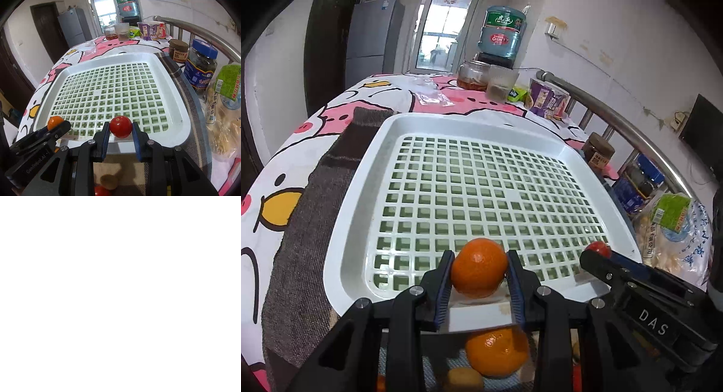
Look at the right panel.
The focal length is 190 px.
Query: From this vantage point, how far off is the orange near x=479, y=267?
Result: Around 9.6cm.
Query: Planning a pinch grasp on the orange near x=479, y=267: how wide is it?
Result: Something like 3.0cm.
